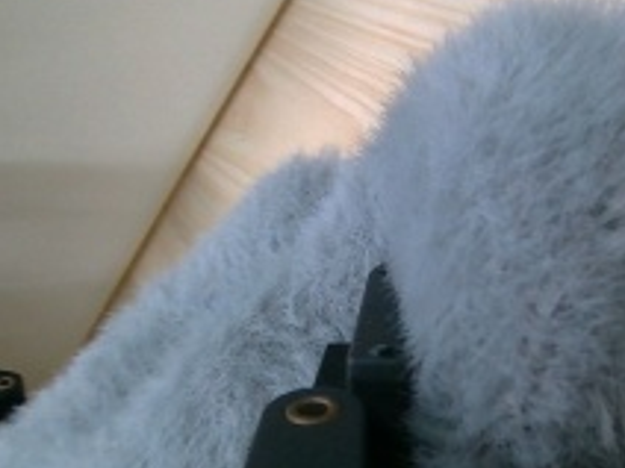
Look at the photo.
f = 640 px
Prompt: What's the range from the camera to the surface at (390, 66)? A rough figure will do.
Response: It's roughly 204 millimeters from the lens.

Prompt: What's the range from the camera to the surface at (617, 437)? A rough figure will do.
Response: It's roughly 64 millimeters from the lens.

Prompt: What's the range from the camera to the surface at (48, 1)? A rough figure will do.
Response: It's roughly 224 millimeters from the lens.

